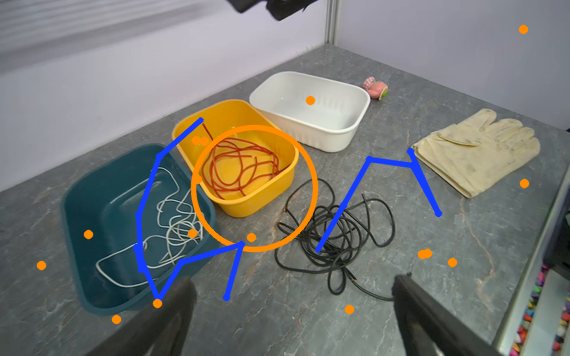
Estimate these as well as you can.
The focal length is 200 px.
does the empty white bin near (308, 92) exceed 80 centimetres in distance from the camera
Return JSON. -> {"value": false}
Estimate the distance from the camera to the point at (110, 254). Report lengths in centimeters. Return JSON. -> {"value_cm": 30.4}
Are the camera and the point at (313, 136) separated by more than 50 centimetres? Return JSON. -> {"value": false}
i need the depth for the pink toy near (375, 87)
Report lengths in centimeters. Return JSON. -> {"value_cm": 50.5}
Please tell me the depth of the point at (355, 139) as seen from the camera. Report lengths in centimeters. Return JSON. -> {"value_cm": 44.0}
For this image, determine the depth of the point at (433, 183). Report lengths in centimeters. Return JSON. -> {"value_cm": 36.2}
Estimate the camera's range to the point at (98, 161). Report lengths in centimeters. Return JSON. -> {"value_cm": 44.5}
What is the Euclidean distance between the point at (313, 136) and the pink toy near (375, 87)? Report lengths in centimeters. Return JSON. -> {"value_cm": 24.3}
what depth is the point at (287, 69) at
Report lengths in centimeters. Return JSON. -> {"value_cm": 65.4}
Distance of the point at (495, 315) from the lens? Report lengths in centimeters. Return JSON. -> {"value_cm": 24.4}
